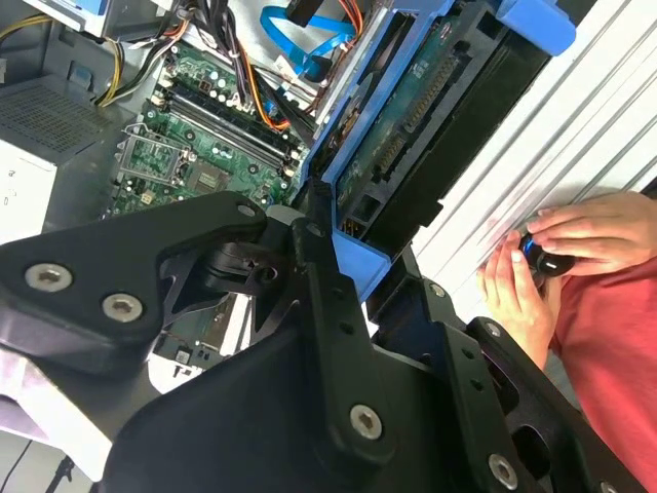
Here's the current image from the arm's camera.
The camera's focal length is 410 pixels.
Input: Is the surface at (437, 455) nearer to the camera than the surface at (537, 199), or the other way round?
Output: surface at (437, 455)
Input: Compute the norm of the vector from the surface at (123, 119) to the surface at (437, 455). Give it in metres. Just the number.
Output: 0.441
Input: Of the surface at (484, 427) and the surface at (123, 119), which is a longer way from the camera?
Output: surface at (123, 119)
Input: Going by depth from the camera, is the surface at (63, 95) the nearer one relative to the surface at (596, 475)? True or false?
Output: False.
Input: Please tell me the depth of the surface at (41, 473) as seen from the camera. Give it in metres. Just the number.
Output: 1.306
